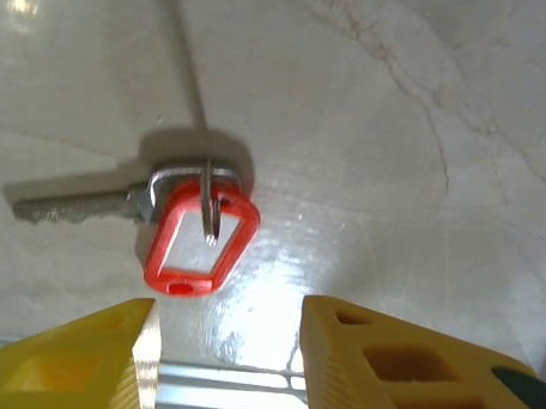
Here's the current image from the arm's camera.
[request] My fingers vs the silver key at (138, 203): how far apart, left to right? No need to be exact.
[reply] Left by 2 centimeters
